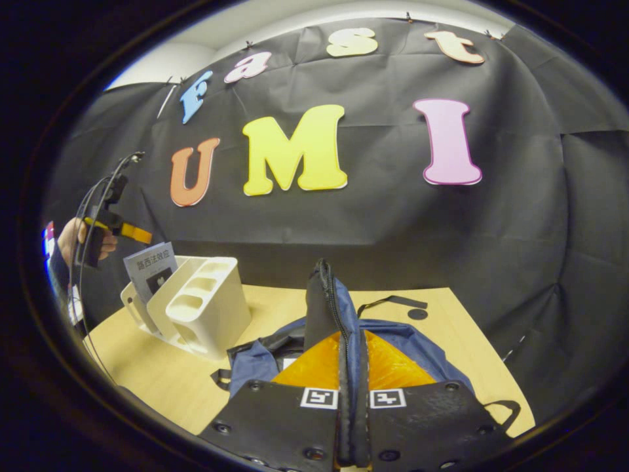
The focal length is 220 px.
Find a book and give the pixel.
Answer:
(151, 265)

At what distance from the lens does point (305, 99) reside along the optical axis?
1.895 ft

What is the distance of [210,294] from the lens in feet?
1.227

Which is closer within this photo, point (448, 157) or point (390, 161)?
point (448, 157)

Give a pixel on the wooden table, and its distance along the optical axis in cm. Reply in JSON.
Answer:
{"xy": [472, 354], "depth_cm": 28.0}

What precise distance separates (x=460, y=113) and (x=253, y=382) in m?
0.690

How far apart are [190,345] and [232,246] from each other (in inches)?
17.37

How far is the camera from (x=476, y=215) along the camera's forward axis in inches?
18.25

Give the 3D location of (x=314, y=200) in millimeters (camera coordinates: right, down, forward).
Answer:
(-2, -118, 619)

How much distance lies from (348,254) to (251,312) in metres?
0.345

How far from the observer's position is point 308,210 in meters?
0.628

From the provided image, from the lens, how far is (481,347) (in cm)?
28.7

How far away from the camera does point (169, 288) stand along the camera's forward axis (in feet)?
1.306

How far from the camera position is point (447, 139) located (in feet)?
1.402

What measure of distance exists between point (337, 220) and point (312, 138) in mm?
294

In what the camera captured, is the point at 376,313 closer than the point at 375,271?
Yes

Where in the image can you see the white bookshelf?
(200, 305)

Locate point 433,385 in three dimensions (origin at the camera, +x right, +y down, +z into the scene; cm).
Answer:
(4.3, 6.5, 5.4)

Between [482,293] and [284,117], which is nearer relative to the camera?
[482,293]

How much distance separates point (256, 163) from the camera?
26.35 inches

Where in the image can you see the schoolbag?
(394,341)
